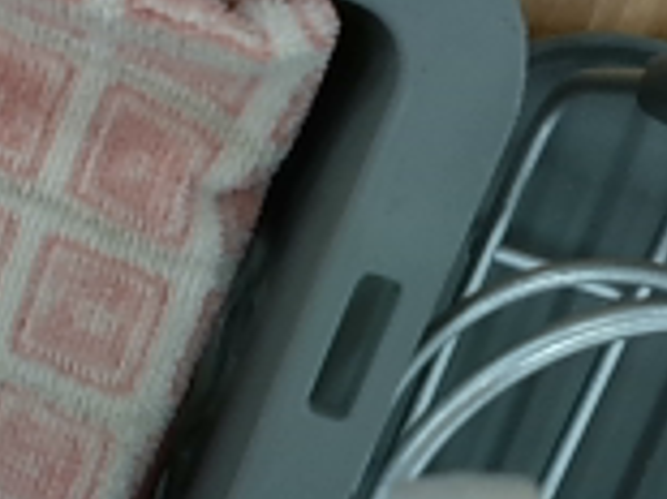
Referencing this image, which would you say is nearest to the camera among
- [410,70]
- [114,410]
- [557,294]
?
[410,70]

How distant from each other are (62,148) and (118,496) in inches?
1.95

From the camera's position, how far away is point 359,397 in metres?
0.173

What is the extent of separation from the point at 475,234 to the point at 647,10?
2.95 inches

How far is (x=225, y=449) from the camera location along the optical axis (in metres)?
0.186

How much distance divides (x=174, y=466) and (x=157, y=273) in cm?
4.9

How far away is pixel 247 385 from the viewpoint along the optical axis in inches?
7.29

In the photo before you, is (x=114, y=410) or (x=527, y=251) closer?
(x=114, y=410)

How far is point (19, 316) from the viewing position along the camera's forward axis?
181mm

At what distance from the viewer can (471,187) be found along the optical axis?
0.166 meters

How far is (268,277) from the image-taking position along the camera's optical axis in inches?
7.74

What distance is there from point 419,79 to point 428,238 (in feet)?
0.067

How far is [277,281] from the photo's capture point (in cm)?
18.9

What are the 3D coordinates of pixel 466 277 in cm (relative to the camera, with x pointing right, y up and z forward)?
(2.5, -0.5, 24.5)

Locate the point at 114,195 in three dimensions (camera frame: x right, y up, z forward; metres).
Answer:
(-0.030, 0.007, 0.179)

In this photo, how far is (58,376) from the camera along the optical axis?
0.595 feet

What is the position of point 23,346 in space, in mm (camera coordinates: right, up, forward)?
(-43, -13, 182)

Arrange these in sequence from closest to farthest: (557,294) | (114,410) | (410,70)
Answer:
(410,70)
(114,410)
(557,294)

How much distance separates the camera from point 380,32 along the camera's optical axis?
0.168 m

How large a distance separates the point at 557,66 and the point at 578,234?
3.6 centimetres

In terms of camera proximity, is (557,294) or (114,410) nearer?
(114,410)

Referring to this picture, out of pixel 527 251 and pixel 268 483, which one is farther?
pixel 527 251

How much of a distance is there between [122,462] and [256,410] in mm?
22
